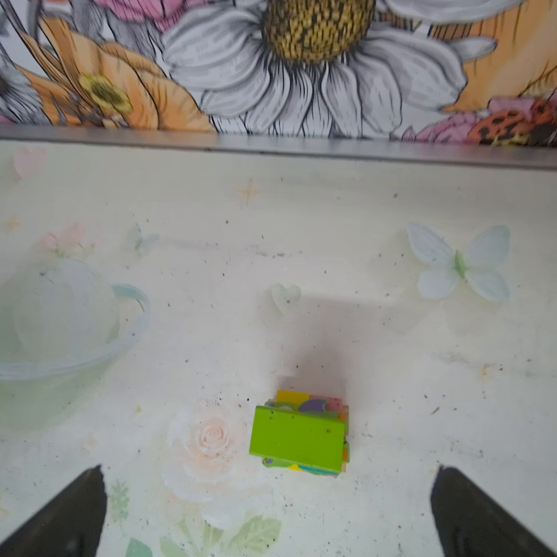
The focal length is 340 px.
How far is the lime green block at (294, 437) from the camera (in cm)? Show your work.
Actual size ≈ 6.0 cm
Edge pixels: (252, 430), (343, 447)
Apparent size = √((343 − 252)² + (447 − 430)²) = 93 px
Depth = focal length × actual size / apparent size = 340 × 6.0 / 93 = 21.9 cm
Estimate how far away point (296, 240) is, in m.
0.390
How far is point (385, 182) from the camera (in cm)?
39.3
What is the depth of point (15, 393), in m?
0.389
